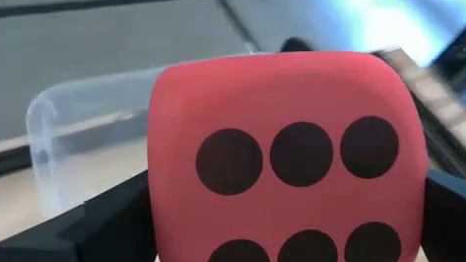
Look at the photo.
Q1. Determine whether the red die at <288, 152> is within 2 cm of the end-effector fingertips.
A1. no

